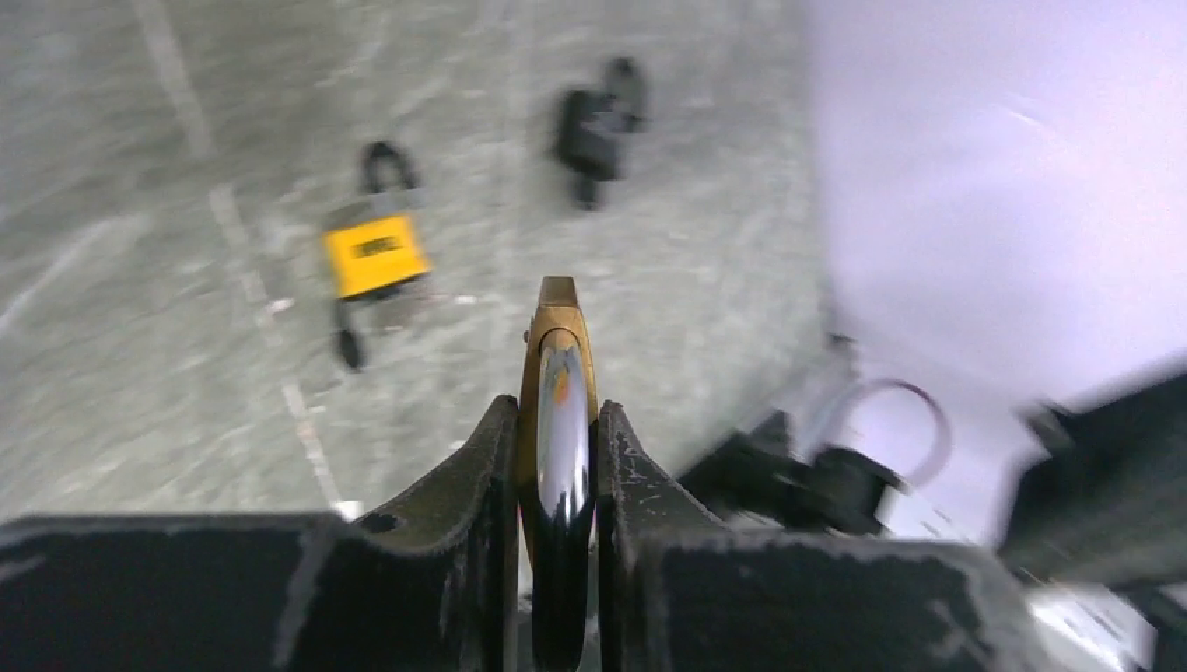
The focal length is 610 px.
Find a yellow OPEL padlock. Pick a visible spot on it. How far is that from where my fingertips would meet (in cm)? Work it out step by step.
Where the fingertips would meet: pixel (567, 411), depth ≈ 14.9 cm
Yellow OPEL padlock: pixel (373, 245), depth ≈ 31.9 cm
Forward = object depth - fingertip depth = 31.9 - 14.9 = 17.0 cm
Right of the fingertips ≈ -11.0 cm
Down from the fingertips ≈ -6.7 cm
Total distance = sqrt(forward^2 + right^2 + down^2) = sqrt(17.0^2 + (-11.0)^2 + (-6.7)^2) = 21.3 cm
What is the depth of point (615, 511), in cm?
8.1
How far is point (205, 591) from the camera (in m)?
0.03
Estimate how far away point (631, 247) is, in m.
0.49
